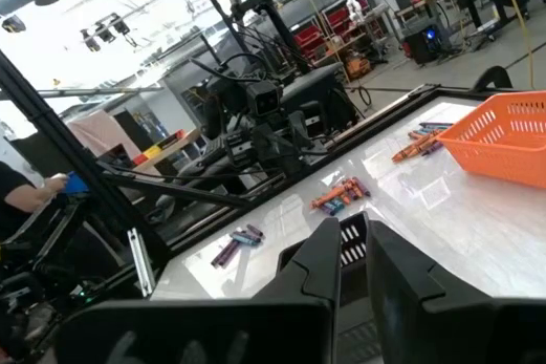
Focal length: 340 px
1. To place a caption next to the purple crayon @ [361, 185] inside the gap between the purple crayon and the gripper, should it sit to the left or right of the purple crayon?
left
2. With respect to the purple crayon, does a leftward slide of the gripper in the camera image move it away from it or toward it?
away from it
